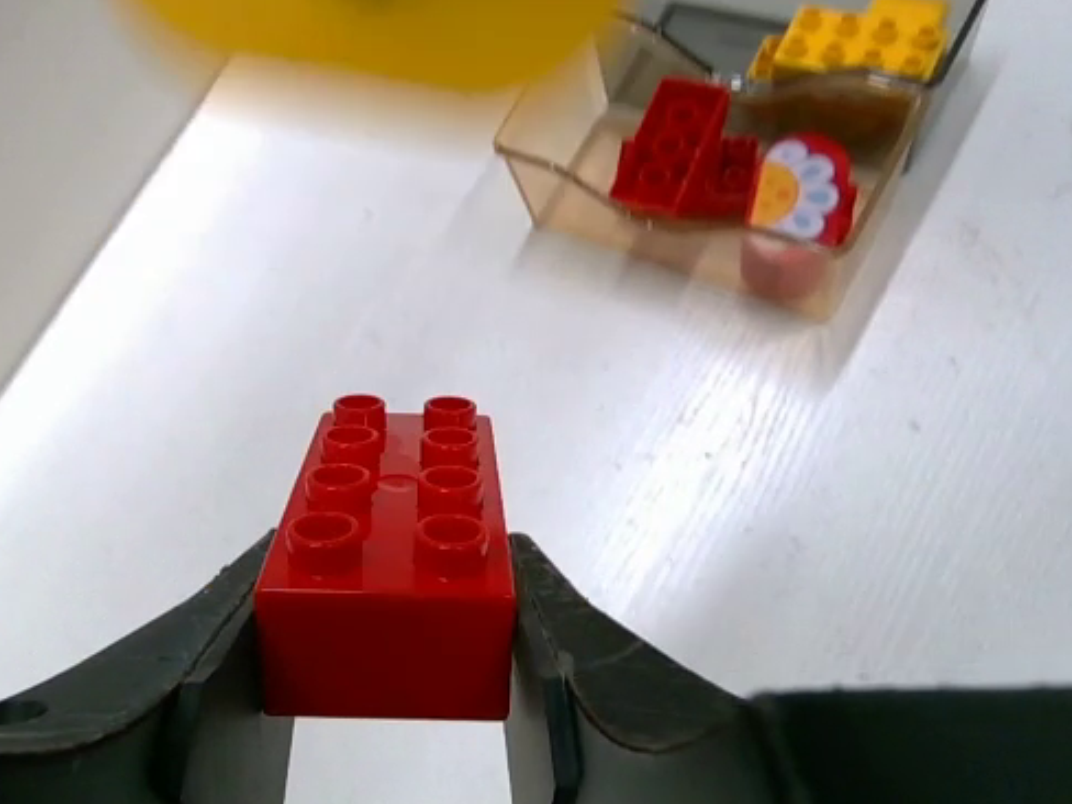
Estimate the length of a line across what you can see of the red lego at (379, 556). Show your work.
Physical size ≈ 3.1 cm
Opposite edges: (269, 554), (511, 560)
Apparent size = √((511 - 269)² + (560 - 554)²) = 242 px
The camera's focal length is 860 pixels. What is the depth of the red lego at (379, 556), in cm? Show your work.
Depth = focal length × physical size / apparent size = 860 × 3.1 / 242 = 11.0 cm
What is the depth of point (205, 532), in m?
0.436
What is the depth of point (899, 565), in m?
0.332
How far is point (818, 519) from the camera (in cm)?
34.8
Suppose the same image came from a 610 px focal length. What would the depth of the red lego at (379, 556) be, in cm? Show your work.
Depth = focal length × physical size / apparent size = 610 × 3.1 / 242 = 7.8 cm
